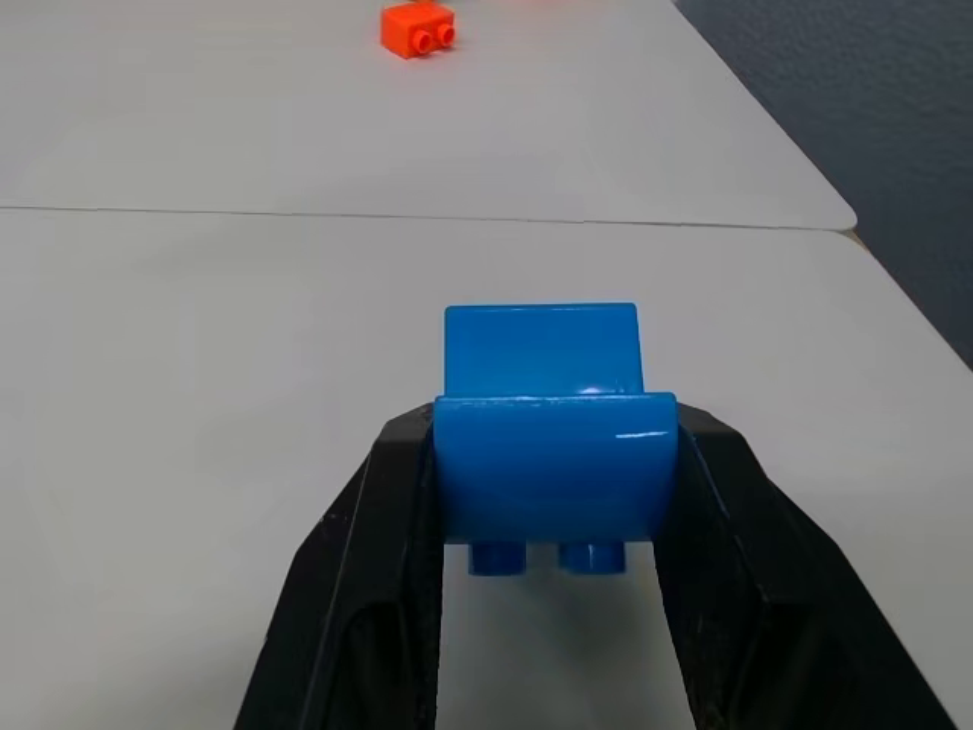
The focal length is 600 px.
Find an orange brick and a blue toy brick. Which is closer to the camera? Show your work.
Orange brick: at (417, 29), depth ≈ 31.5 cm
Blue toy brick: at (555, 441), depth ≈ 7.7 cm
Depths: 7.7 < 31.5
Closer: blue toy brick
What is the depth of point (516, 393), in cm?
8.3
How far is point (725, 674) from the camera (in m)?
0.065
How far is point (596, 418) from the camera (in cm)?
7.7
